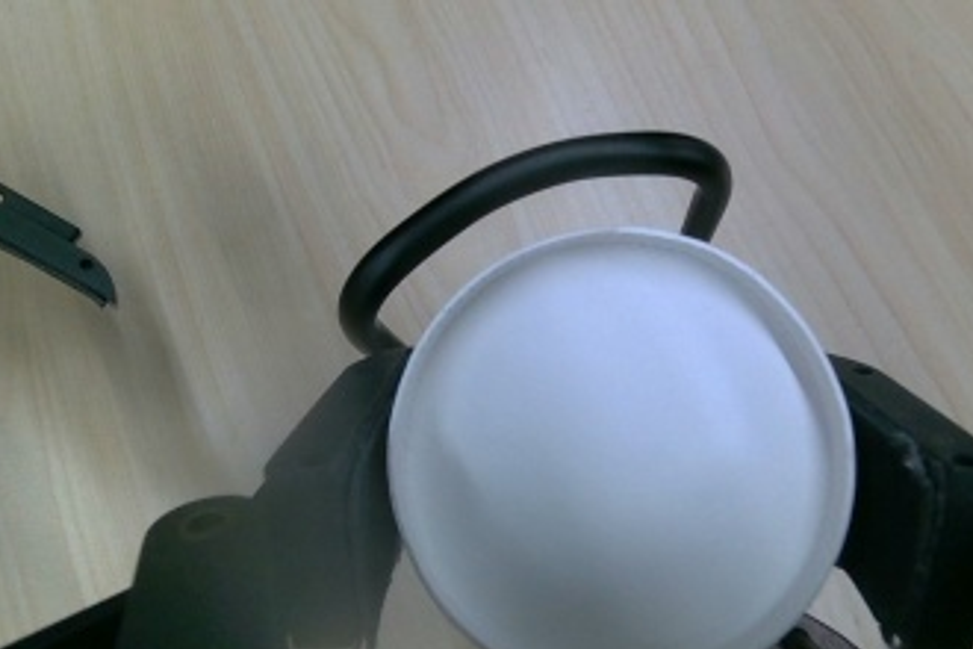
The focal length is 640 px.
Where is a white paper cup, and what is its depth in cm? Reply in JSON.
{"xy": [620, 438], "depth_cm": 7.2}
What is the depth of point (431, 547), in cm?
7.3
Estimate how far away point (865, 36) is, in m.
0.236
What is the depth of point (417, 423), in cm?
7.5
